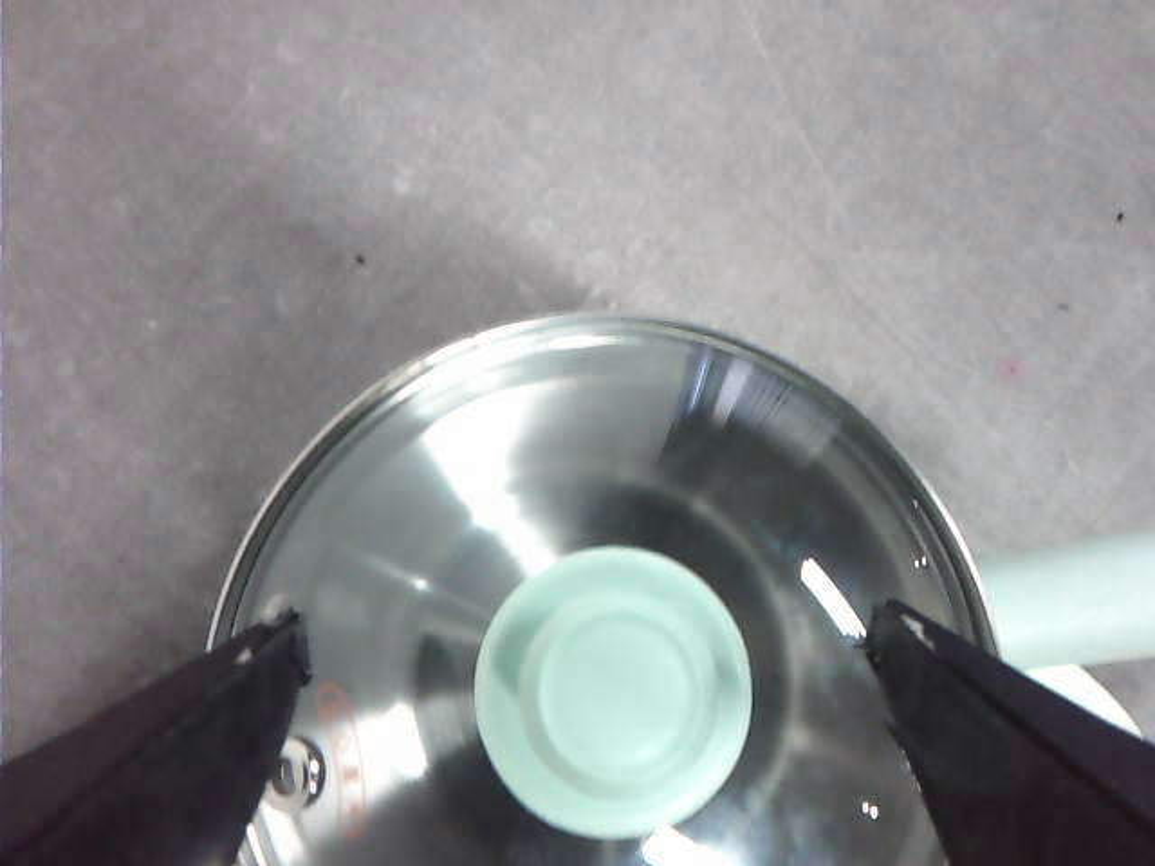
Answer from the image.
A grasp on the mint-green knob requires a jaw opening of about 4.8 centimetres.
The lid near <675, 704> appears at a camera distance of 12.8 centimetres.
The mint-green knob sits 12.5 centimetres from the camera.
